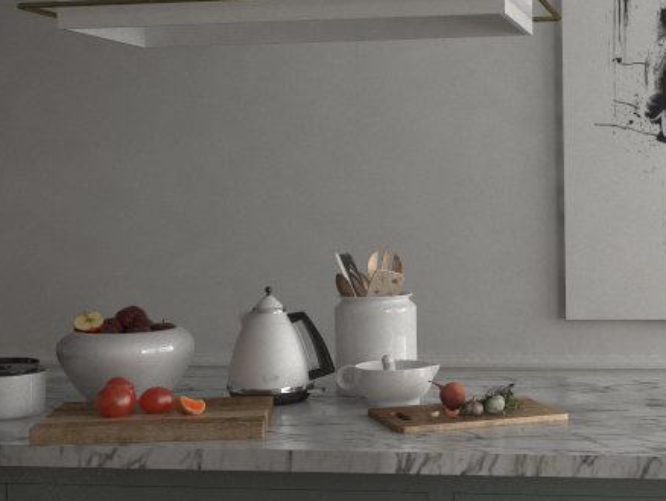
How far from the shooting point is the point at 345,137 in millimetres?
4255

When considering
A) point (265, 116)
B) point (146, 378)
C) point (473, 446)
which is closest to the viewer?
point (473, 446)

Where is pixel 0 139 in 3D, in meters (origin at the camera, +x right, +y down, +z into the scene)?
(-1.08, -0.36, 4.57)

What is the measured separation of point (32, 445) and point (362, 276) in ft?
2.76

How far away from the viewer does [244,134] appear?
4.34m

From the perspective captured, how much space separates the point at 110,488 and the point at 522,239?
196 centimetres

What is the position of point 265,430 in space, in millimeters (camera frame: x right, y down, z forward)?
(-119, 320, 2441)

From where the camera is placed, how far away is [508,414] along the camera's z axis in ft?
8.13

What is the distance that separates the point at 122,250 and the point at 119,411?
204cm

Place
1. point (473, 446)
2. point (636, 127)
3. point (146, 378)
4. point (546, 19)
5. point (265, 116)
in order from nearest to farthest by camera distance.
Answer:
point (473, 446) < point (146, 378) < point (546, 19) < point (636, 127) < point (265, 116)

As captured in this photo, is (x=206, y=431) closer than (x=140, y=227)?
Yes

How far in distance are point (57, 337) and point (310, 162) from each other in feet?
3.40

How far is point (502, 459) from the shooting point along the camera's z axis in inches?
86.2

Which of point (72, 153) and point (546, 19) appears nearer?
point (546, 19)

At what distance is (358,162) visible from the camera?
13.9ft

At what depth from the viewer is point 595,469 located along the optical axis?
215 cm

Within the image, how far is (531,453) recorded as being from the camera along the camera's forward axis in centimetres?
218

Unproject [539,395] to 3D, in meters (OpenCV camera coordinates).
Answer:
(0.43, 0.30, 2.77)

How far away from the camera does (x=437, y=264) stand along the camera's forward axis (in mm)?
4194

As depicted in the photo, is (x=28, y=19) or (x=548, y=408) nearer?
(x=548, y=408)

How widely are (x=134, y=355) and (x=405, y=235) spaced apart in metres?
1.66

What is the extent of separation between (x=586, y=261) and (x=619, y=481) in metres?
1.85

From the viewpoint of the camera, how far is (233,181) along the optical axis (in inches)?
172
